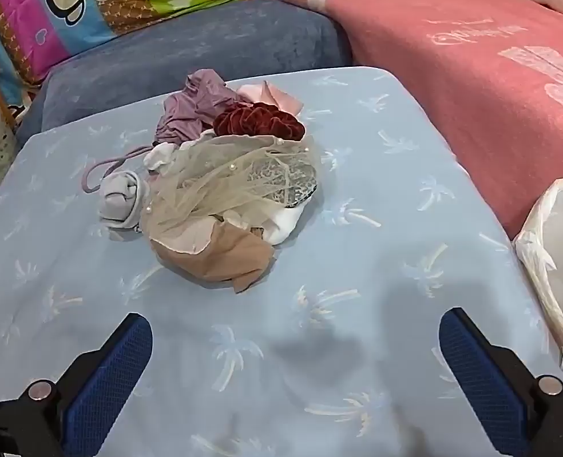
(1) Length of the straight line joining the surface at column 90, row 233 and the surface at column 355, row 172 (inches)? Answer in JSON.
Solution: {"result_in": 11.6}
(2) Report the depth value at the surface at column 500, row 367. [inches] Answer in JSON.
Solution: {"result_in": 2.7}
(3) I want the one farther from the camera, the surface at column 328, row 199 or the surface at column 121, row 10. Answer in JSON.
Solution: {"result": "surface at column 121, row 10"}
